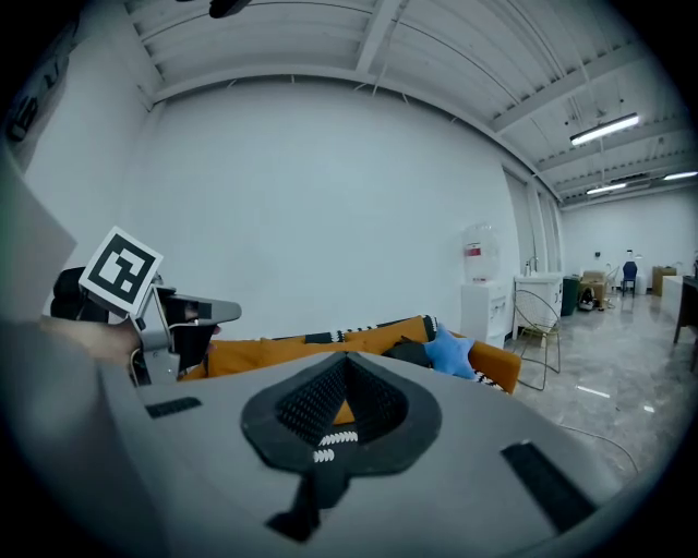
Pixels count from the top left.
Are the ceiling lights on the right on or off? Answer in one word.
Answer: On
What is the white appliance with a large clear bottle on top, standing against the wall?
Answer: A water dispenser
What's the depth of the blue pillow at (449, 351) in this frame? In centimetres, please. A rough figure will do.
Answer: 76
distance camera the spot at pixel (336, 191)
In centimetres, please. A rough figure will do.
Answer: 100
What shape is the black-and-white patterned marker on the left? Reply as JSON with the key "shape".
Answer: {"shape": "square"}
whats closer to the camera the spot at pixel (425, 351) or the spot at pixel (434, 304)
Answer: spot at pixel (425, 351)
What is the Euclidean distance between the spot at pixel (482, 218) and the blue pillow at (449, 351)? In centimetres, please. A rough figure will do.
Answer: 145
